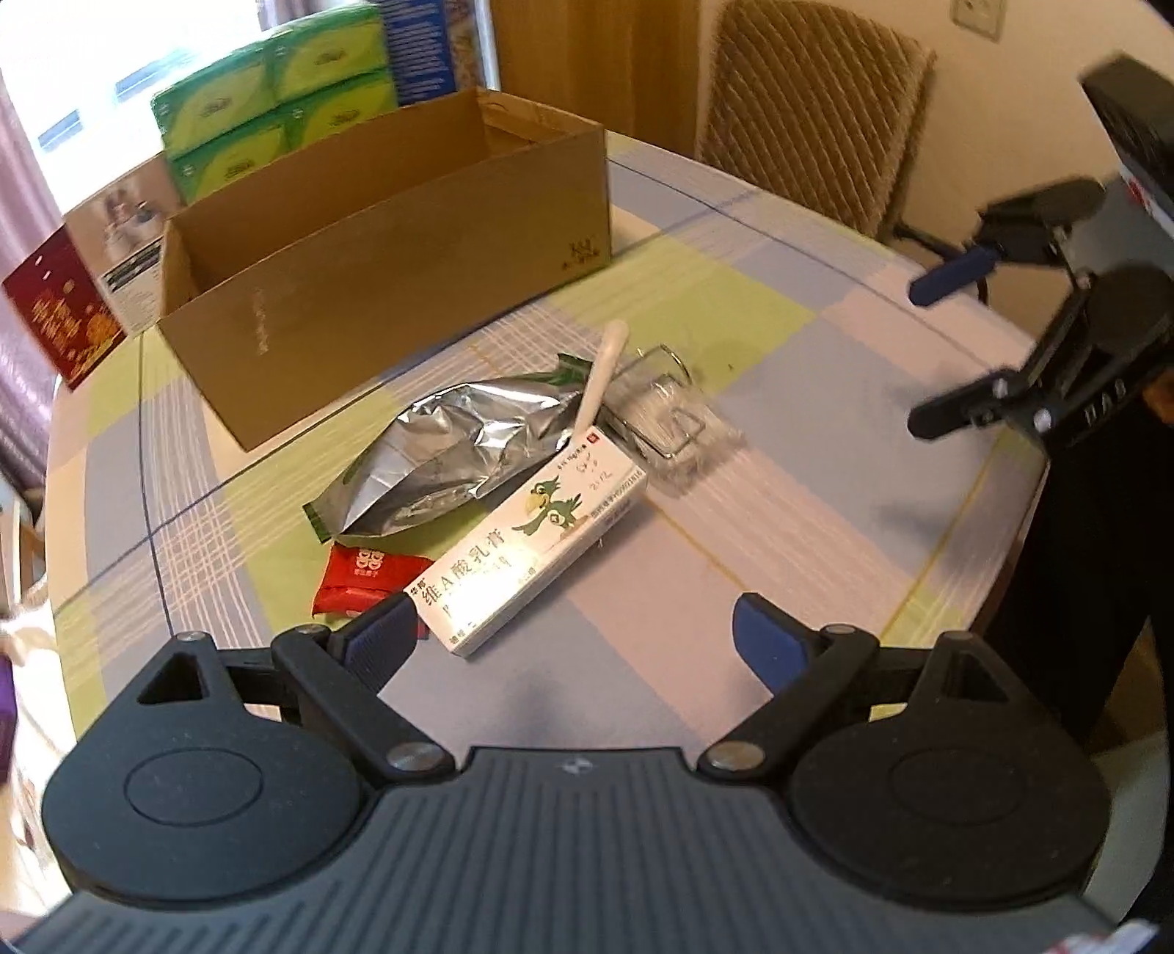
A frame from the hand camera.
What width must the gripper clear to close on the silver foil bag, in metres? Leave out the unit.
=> 0.061
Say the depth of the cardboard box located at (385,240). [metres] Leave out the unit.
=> 0.303
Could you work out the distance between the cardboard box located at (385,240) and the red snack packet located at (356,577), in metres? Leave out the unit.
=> 0.199
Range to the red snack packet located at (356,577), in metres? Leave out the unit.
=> 0.255
